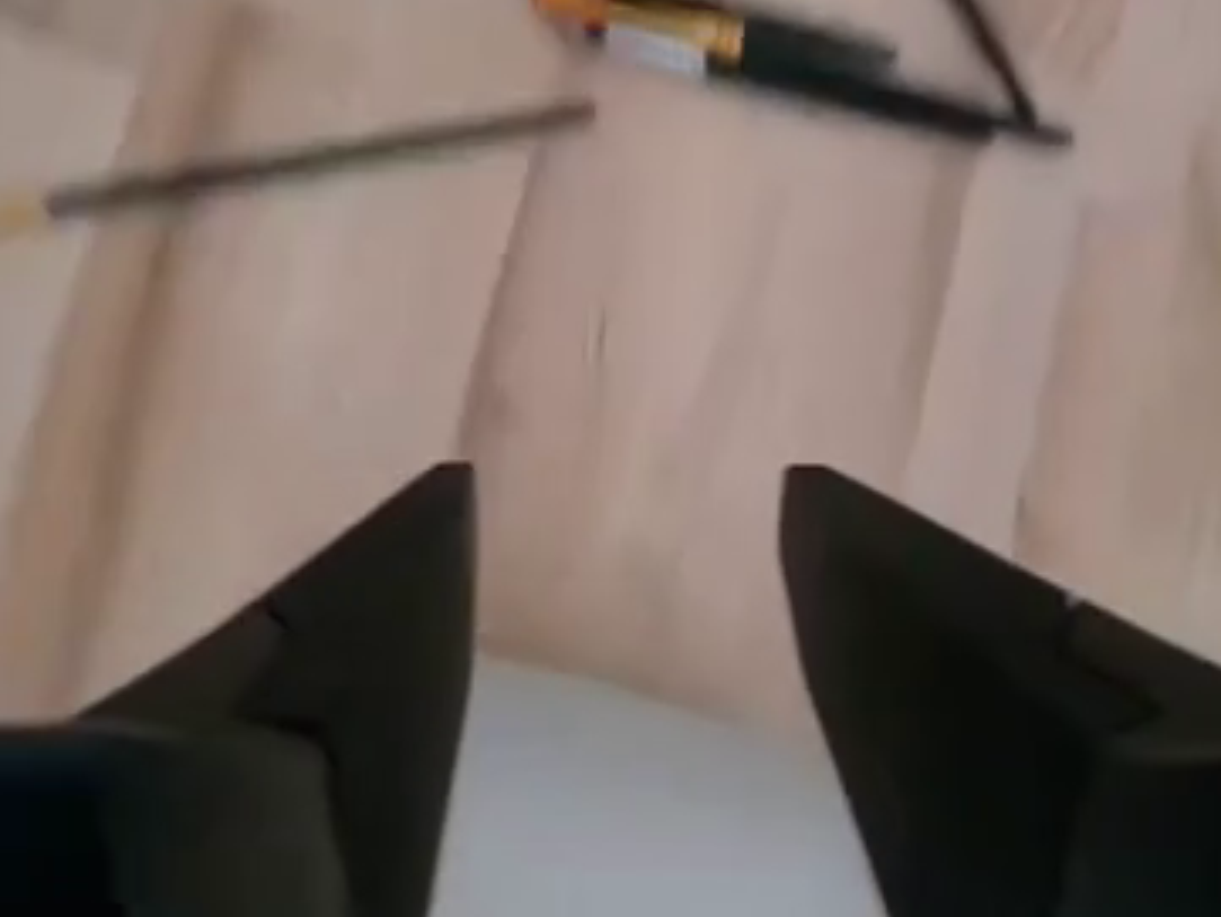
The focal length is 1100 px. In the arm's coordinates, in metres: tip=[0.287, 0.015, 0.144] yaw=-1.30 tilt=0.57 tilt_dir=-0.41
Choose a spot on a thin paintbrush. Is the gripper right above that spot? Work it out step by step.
Thin paintbrush: at (21, 214)
Spot straight below the gripper: (334, 467)
Offset right in the image: about -0.067 m
Offset up in the image: about 0.054 m
Image right, in the arm's axes = (cos(yaw), sin(yaw)) = (cos(-1.30), sin(-1.30)) = (0.267, -0.964)
Image up, in the arm's axes = (-sin(yaw), cos(yaw)) = (0.964, 0.267)
Move = offset right * image right + offset up * image up = -0.067 * (0.267, -0.964) + 0.054 * (0.964, 0.267) = (0.034, 0.079) m
Target = tip + move = (0.287, 0.015) + (0.034, 0.079) = (0.321, 0.094) m
Length of the move = sqrt(0.034^2 + 0.079^2) = 0.086 m
Lined up (within 0.02 m)? 0.086 >= 0.02, so no
